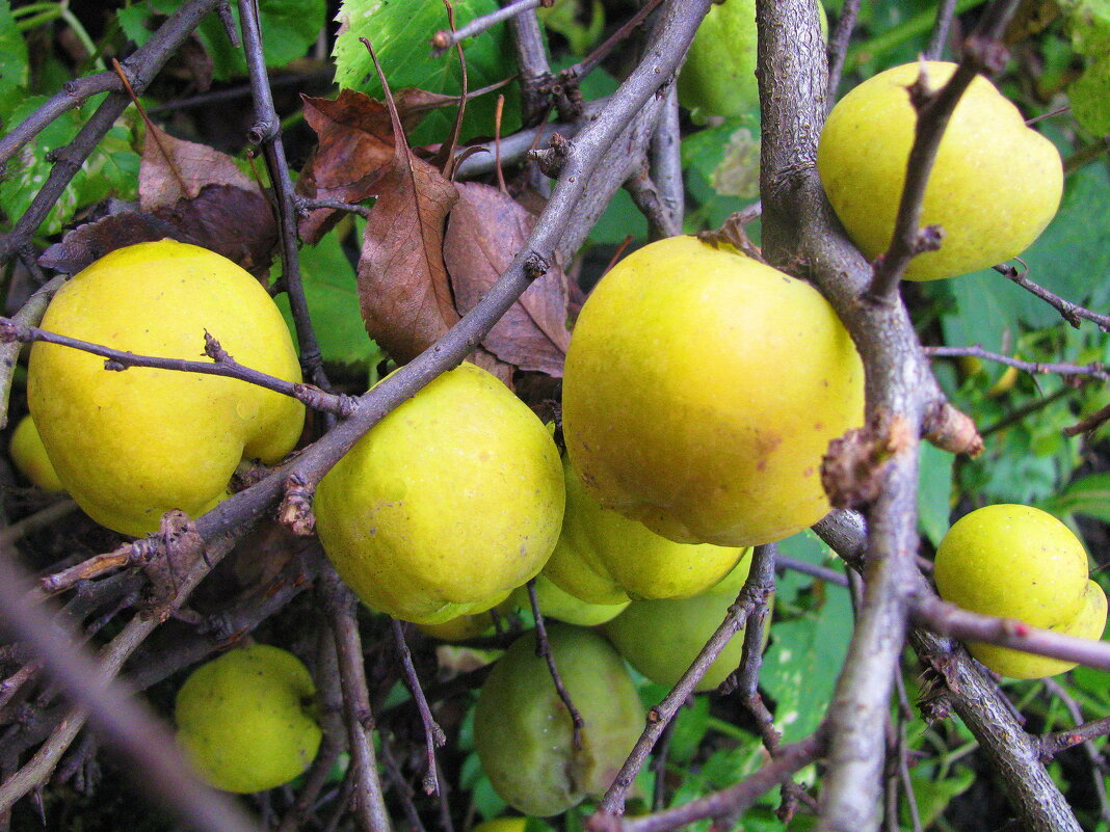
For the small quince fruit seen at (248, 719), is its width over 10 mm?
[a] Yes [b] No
a
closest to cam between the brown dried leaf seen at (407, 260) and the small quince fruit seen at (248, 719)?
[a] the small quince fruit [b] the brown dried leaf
b
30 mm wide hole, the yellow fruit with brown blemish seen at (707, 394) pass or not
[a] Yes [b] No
b
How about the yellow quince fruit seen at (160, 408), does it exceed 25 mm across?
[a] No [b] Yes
b
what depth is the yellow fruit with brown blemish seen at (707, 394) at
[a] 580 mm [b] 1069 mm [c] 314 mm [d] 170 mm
d
